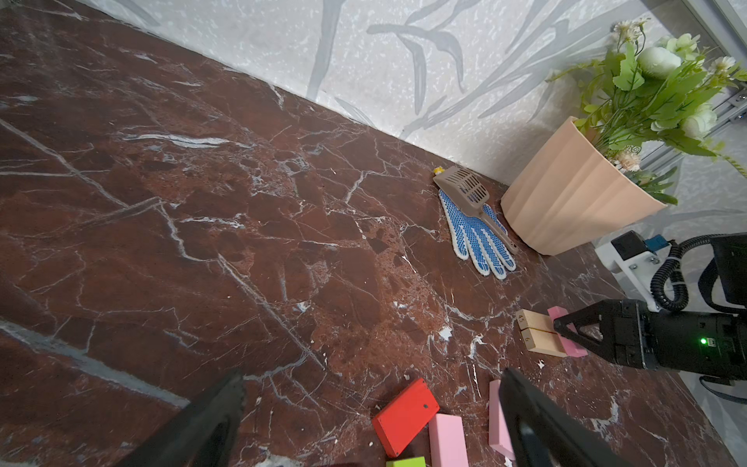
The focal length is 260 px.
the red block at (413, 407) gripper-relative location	Right 4 centimeters, down 15 centimeters, forward 8 centimeters
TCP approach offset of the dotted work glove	32 centimeters
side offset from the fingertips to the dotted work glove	Right 18 centimeters
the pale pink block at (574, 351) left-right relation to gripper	Right
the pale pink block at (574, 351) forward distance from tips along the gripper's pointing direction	19 centimeters
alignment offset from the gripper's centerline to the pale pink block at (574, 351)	Right 29 centimeters, down 22 centimeters
